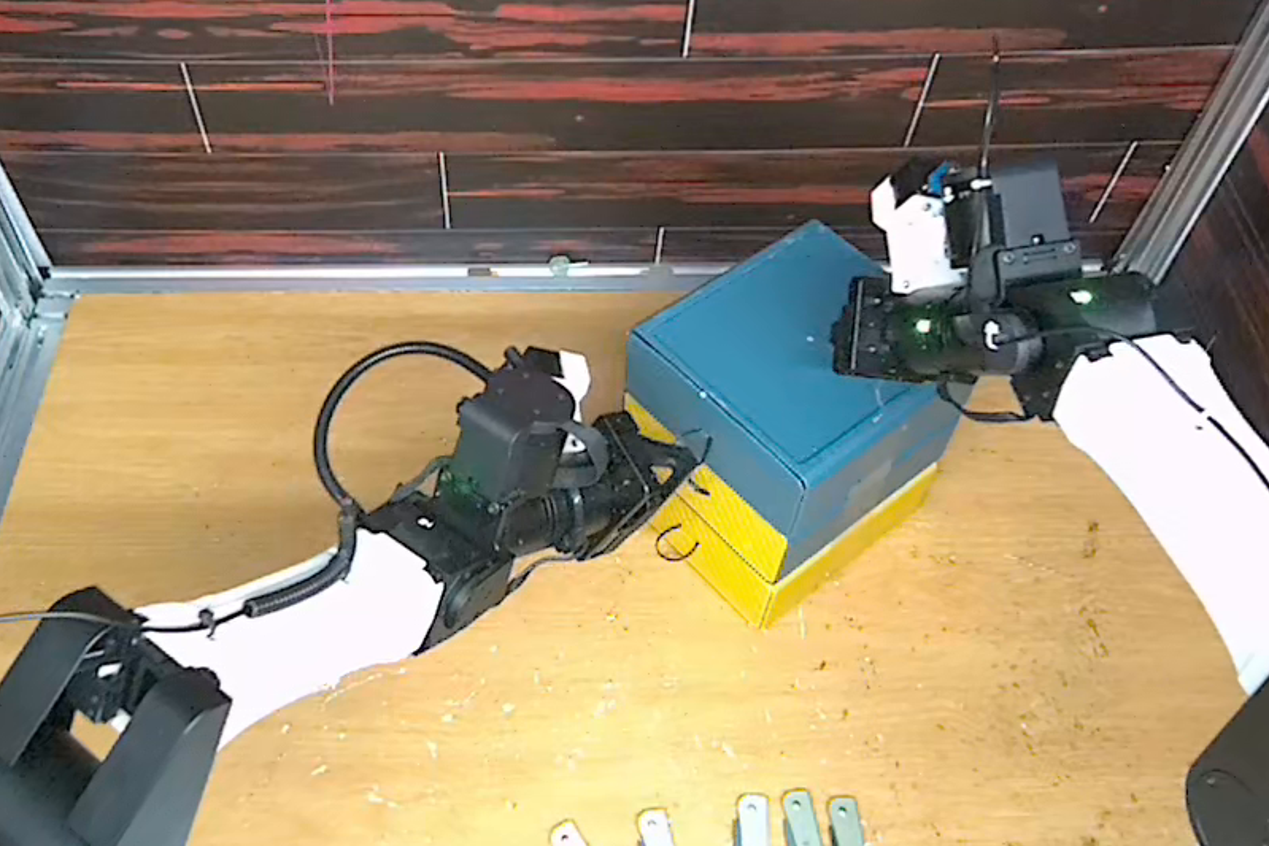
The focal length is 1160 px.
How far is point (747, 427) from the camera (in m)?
0.83
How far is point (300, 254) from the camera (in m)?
1.26
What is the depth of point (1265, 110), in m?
1.06
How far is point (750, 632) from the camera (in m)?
0.97
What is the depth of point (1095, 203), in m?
1.21
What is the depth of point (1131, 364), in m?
0.56
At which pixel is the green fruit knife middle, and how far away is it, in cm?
(802, 842), 85.9 cm
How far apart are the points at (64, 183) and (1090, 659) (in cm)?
104.4
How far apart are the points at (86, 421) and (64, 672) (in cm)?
70.4
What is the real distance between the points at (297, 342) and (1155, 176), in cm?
88.0
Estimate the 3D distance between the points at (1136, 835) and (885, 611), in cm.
24.0
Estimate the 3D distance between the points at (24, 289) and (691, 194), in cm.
71.4
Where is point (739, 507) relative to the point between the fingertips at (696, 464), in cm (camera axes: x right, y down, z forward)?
3.6, 3.4, 2.3
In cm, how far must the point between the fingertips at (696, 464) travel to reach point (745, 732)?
23.3
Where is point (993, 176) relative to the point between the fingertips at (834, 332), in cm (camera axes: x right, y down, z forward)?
3.0, -7.5, -22.0
